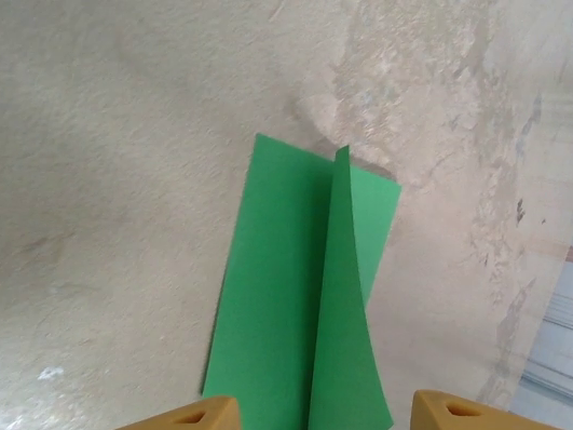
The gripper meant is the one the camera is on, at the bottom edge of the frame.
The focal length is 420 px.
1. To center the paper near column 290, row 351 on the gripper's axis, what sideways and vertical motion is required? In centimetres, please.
1.4 to the left, then 5.2 down
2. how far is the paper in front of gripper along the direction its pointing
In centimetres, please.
8.5
